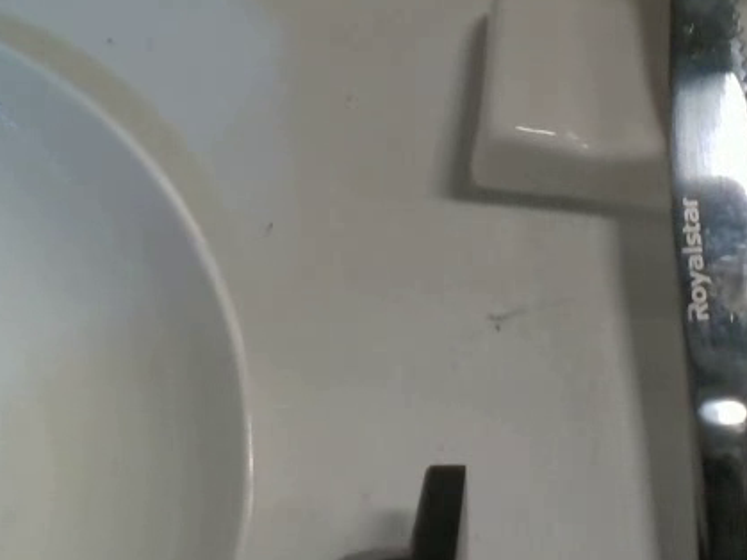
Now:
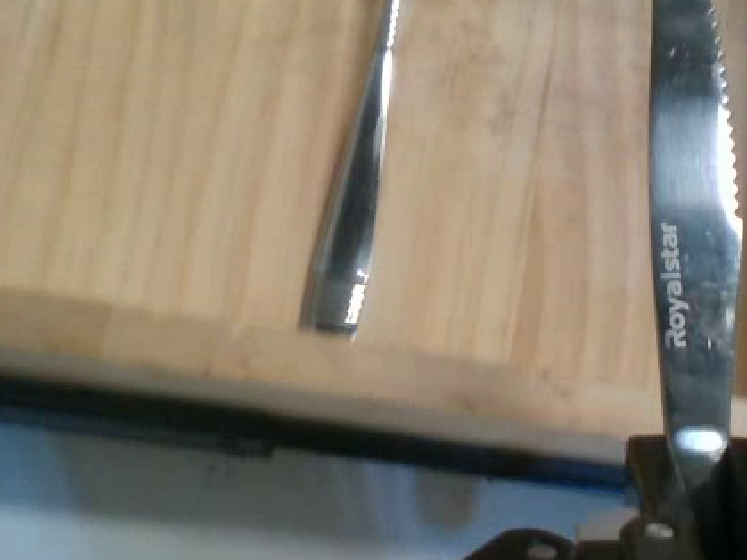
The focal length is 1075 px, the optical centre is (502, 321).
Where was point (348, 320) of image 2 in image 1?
out of view
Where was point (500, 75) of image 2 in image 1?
out of view
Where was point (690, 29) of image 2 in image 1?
moved
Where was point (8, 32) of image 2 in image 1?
out of view
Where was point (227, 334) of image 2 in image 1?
out of view
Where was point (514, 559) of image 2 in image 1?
on the gripper
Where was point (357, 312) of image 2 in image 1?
out of view
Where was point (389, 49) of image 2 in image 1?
out of view
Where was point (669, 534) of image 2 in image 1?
on the gripper
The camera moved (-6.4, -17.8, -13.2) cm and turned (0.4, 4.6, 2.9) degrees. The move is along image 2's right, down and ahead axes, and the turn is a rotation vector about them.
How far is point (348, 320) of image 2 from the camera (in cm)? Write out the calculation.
Match in image 1: out of view, so can't triangulate
Depth by eye ≈ 36.5 cm
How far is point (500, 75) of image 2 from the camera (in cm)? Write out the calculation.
Match in image 1: out of view, so can't triangulate
Depth by eye ≈ 40.3 cm
